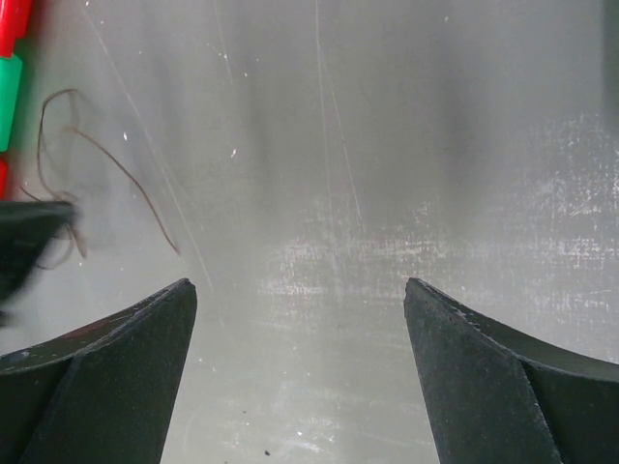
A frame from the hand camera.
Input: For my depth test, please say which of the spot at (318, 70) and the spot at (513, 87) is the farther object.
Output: It would be the spot at (318, 70).
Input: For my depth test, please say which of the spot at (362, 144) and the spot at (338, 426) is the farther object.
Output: It would be the spot at (338, 426).
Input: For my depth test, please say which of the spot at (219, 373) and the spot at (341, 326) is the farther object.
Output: It would be the spot at (219, 373).
